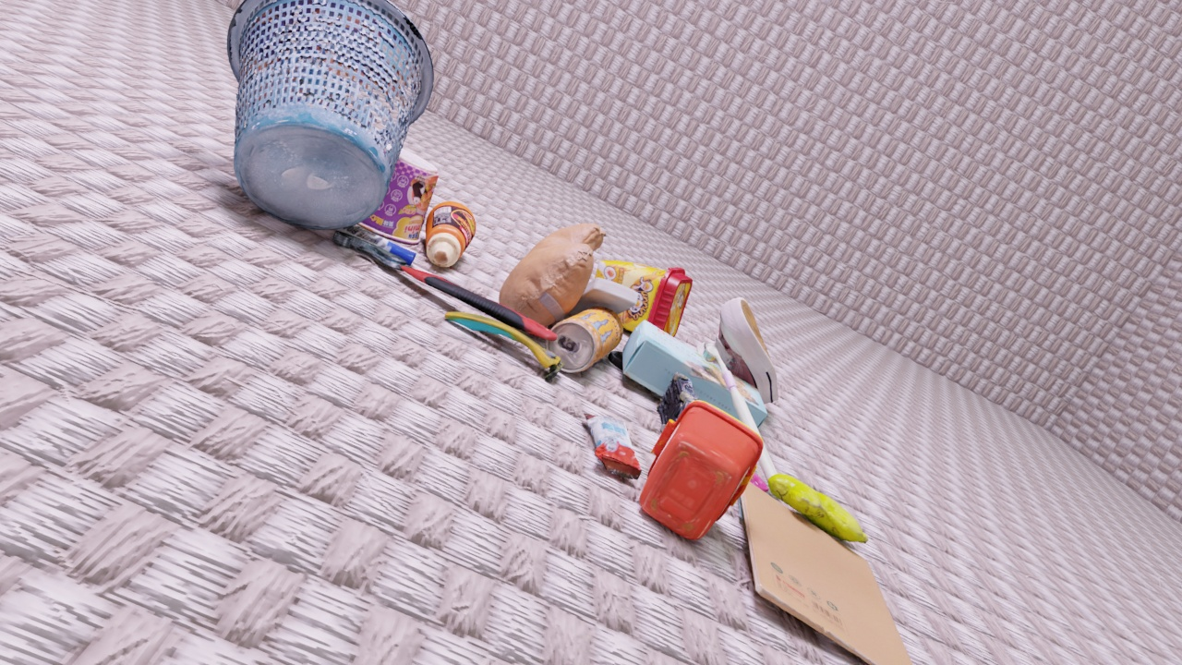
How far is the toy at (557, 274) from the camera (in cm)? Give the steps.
Opposite edges: (592, 223), (540, 324)
Real span parallel to the image plane ≈ 13.6 cm
Span in pixels = √((592 − 540)² + (324 − 223)²) = 114 px
Focal length ≈ 850 px
Distance = focal length × real span ÷ span in pixels = 850 × 13.6 ÷ 114 = 101.4 cm
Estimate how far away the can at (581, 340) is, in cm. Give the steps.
Opposite edges: (552, 352), (615, 315)
Real span parallel to the image plane ≈ 8.3 cm
Span in pixels = √((615 − 552)² + (352 − 315)²) = 73 px
Distance = focal length × real span ÷ span in pixels = 850 × 8.3 ÷ 73 = 96.6 cm
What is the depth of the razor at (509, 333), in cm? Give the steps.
Opposite edges: (450, 311), (557, 376)
Real span parallel to the image plane ≈ 12.8 cm
Span in pixels = √((557 − 450)² + (376 − 311)²) = 125 px
Distance = focal length × real span ÷ span in pixels = 850 × 12.8 ÷ 125 = 87.0 cm
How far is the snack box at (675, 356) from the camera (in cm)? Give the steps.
Opposite edges: (624, 344), (767, 416)
Real span parallel to the image plane ≈ 18.7 cm
Span in pixels = √((767 − 624)² + (416 − 344)²) = 160 px
Distance = focal length × real span ÷ span in pixels = 850 × 18.7 ÷ 160 = 99.3 cm
